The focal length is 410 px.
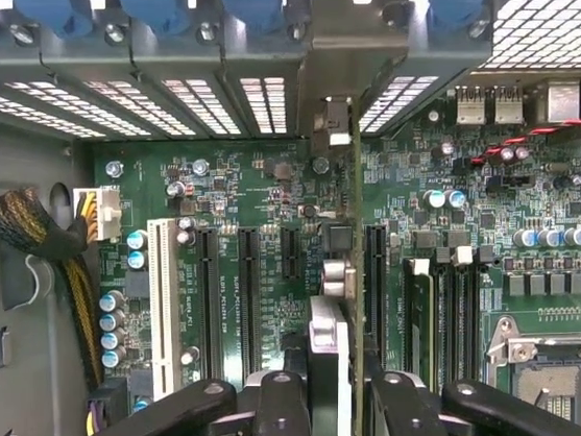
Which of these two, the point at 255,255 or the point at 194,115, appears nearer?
the point at 194,115

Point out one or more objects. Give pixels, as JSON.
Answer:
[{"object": "gpu", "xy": [356, 282]}]

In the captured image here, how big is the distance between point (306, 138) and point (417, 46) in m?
0.108

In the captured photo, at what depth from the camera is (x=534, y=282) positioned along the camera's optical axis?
7.82 inches

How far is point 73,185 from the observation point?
7.75 inches

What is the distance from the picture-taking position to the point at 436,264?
18.6 cm

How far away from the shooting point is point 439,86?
0.116 meters

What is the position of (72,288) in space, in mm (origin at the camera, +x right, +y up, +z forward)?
(-98, -32, 186)

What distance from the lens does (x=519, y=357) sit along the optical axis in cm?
19.9

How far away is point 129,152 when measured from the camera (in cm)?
20.2

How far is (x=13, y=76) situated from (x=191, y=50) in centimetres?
4.7

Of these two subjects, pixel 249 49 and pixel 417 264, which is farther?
pixel 417 264

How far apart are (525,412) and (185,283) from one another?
155mm

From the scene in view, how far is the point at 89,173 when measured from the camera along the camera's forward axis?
0.204 m

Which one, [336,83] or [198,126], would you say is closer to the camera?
[336,83]

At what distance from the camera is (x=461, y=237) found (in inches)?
7.87

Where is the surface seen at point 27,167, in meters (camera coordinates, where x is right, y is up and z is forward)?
(-0.103, 0.020, 0.163)

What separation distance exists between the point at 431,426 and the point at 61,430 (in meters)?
0.169
